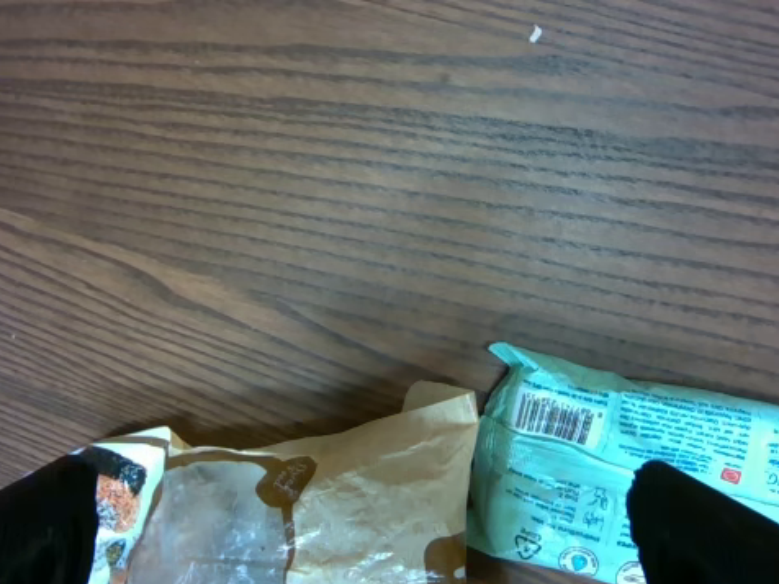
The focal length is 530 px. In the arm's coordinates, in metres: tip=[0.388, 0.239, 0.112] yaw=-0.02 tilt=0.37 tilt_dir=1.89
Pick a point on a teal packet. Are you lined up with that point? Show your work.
Teal packet: at (575, 424)
Spot straight below the gripper: (415, 356)
Gap right in the picture ≈ 0.055 m
Gap up in the picture ≈ -0.017 m
Picture right, in the arm's axes = (cos(yaw), sin(yaw)) = (cos(-0.02), sin(-0.02)) = (1.000, -0.020)
Picture up, in the arm's axes = (-sin(yaw), cos(yaw)) = (0.020, 1.000)
Move = gap right × picture right + gap up × picture up = 0.055 × (1.000, -0.020) + (-0.017) × (0.020, 1.000) = (0.055, -0.018) m
Goal = tip + move = (0.388, 0.239) + (0.055, -0.018) = (0.443, 0.221) m
Length of the move = √(0.055² + (-0.018)²) = 0.058 m
Lined up (within 0.02 m)? 0.058 ≥ 0.02, so no
